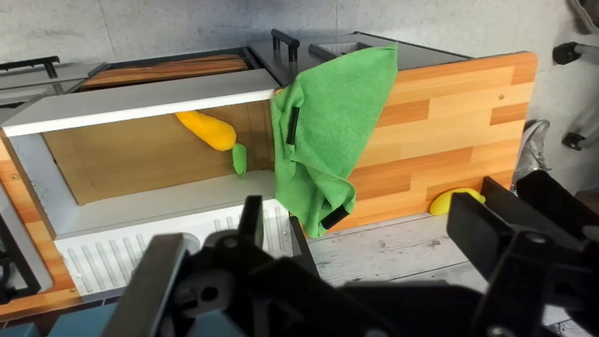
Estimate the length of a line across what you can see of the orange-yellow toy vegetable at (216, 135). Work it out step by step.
Real size ≈ 4.4 cm
Edge pixels: (208, 145), (228, 123)
Size in the image = √((228 − 208)² + (145 − 123)²) = 30 px
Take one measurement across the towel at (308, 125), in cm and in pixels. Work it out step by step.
Real size ≈ 14.1 cm
Edge pixels: (271, 113), (366, 145)
Size in the image = √((366 − 271)² + (145 − 113)²) = 100 px
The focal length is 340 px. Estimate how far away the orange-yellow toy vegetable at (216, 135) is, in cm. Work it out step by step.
Distance = focal length × real size ÷ size in the image = 340 × 4.4 ÷ 30 = 49.9 cm
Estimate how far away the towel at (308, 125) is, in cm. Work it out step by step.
Distance = focal length × real size ÷ size in the image = 340 × 14.1 ÷ 100 = 47.9 cm
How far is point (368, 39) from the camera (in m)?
0.840
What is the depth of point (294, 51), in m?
0.581
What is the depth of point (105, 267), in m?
0.511
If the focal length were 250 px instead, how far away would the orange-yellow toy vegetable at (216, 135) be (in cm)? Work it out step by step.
Distance = focal length × real size ÷ size in the image = 250 × 4.4 ÷ 30 = 36.7 cm
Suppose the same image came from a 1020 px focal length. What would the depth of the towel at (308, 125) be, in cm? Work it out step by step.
Distance = focal length × real size ÷ size in the image = 1020 × 14.1 ÷ 100 = 143.8 cm
